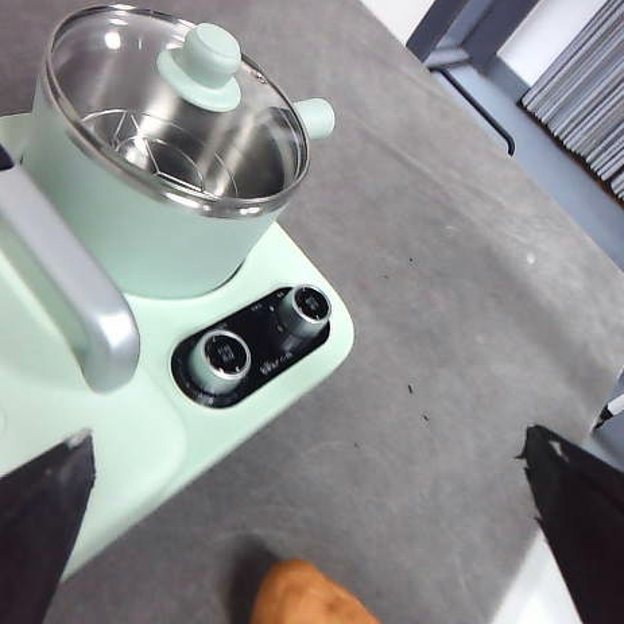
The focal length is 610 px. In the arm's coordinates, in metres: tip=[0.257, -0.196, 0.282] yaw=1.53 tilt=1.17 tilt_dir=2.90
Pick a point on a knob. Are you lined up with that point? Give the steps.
Knob: at (221, 360)
Where the gripper would land, going straight down: below the picture
Error right in the picture ≈ 0.024 m
Error up in the picture ≈ 0.154 m
Picture right, in the arm's axes = (cos(yaw), sin(yaw)) = (cos(1.53), sin(1.53)) = (0.041, 0.999)
Picture up, in the arm's axes = (-sin(yaw), cos(yaw)) = (-0.999, 0.041)
Move = error right × picture right + error up × picture up = 0.024 × (0.041, 0.999) + 0.154 × (-0.999, 0.041) = (-0.153, 0.030) m
Goal = tip + move = (0.257, -0.196) + (-0.153, 0.030) = (0.104, -0.166) m
Distance to move = √((-0.153)² + 0.030²) = 0.156 m
Lined up (within 0.02 m)? 0.156 ≥ 0.02, so no
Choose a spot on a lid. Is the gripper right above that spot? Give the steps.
Lid: at (140, 78)
Where the gripper would land, going straight down: below the picture
Error right in the picture ≈ -0.068 m
Error up in the picture ≈ 0.323 m
Picture right, in the arm's axes = (cos(yaw), sin(yaw)) = (cos(1.53), sin(1.53)) = (0.041, 0.999)
Picture up, in the arm's axes = (-sin(yaw), cos(yaw)) = (-0.999, 0.041)
Move = error right × picture right + error up × picture up = -0.068 × (0.041, 0.999) + 0.323 × (-0.999, 0.041) = (-0.325, -0.055) m
Goal = tip + move = (0.257, -0.196) + (-0.325, -0.055) = (-0.068, -0.251) m
Distance to move = √((-0.325)² + (-0.055)²) = 0.330 m
Lined up (within 0.02 m)? 0.330 ≥ 0.02, so no
